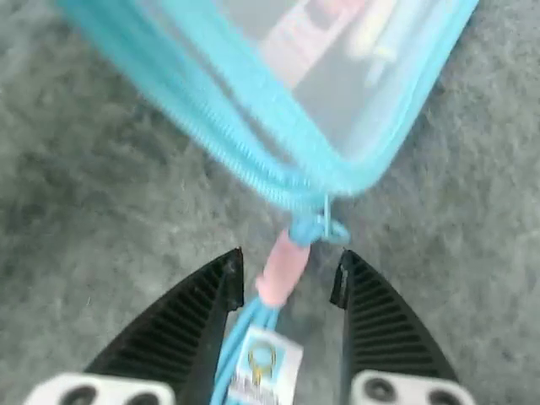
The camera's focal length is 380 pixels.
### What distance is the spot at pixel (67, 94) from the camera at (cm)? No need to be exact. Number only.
16

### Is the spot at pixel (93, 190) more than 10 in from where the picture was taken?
nope

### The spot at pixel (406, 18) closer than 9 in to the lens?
yep

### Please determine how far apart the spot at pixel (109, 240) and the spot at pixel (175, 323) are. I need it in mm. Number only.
87

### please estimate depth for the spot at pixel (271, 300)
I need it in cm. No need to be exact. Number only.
17

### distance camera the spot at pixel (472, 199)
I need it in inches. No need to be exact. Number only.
7

